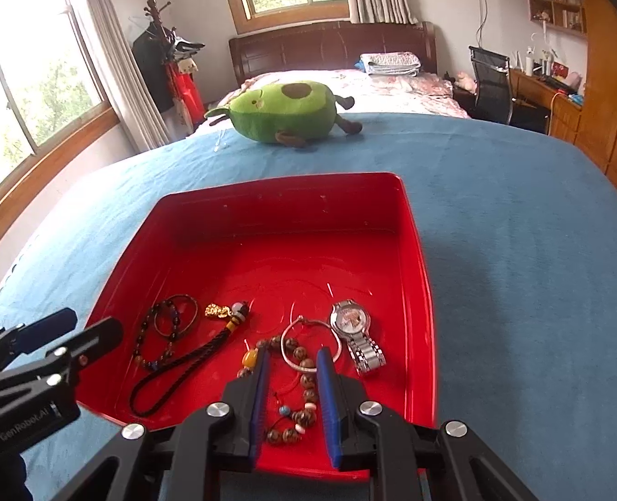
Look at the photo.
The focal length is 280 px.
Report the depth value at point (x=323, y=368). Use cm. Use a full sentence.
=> Looking through the camera, point (x=323, y=368) is about 10.0 centimetres away.
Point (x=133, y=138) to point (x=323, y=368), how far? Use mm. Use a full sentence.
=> Measured point to point, point (x=133, y=138) and point (x=323, y=368) are 2108 millimetres apart.
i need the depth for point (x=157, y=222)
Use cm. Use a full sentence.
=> Point (x=157, y=222) is at a depth of 27.2 centimetres.
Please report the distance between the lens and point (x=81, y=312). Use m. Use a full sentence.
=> The z-distance from the camera to point (x=81, y=312) is 0.270 metres.
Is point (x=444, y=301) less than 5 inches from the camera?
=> no
